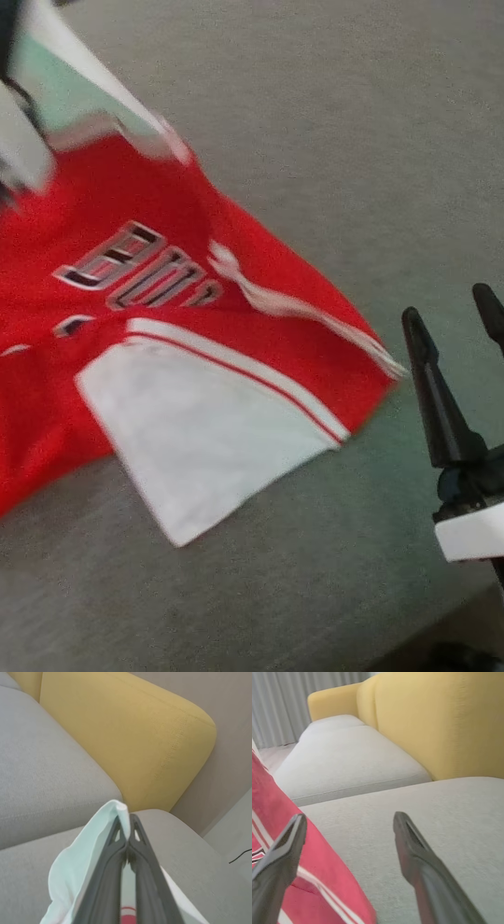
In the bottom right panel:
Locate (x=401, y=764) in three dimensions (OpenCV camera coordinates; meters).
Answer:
(0.072, -0.103, 0.701)

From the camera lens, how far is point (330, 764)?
0.743 meters

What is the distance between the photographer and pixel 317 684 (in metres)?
3.306

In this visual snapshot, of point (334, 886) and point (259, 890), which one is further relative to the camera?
point (334, 886)

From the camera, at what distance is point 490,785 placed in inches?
18.08

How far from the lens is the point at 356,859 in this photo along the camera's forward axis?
274 millimetres

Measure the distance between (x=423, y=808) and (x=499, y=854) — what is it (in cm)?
13.7

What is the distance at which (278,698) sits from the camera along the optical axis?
10.695 ft

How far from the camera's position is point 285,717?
3381 millimetres

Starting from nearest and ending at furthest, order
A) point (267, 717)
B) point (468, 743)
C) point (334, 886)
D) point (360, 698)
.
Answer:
1. point (334, 886)
2. point (468, 743)
3. point (360, 698)
4. point (267, 717)

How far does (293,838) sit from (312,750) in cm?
96.4

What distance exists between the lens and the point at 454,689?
56.2 cm

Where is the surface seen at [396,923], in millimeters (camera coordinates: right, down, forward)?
(17, 117, 202)

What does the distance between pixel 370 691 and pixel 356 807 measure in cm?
147.4

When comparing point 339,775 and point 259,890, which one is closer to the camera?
point 259,890

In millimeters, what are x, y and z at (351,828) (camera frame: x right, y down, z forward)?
(-42, 48, 341)

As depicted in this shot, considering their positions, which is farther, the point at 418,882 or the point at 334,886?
the point at 334,886

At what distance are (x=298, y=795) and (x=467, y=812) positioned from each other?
1.467 ft

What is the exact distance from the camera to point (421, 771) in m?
0.683

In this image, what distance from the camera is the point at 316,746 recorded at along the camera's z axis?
1044mm

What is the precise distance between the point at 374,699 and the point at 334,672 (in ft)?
7.146

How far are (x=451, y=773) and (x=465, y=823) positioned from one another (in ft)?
1.115

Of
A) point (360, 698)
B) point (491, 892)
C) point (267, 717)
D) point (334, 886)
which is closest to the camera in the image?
point (334, 886)
